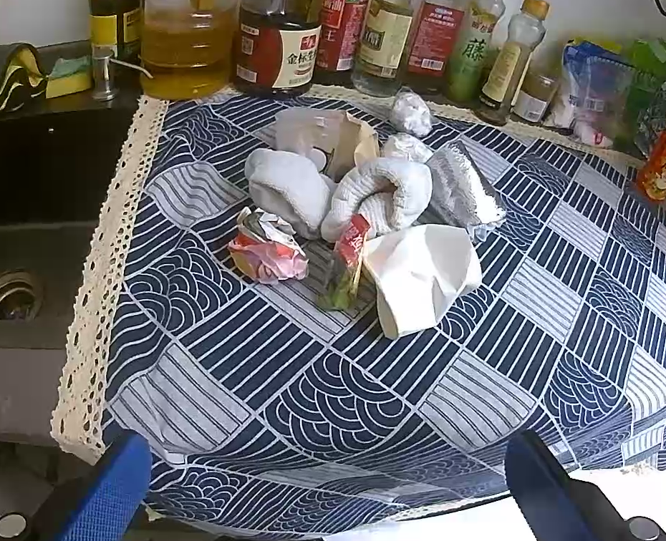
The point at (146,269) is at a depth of 32.1cm.
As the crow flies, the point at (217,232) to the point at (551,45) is 59.4cm.
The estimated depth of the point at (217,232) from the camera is 36.0cm.
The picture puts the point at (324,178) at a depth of 37.9cm.
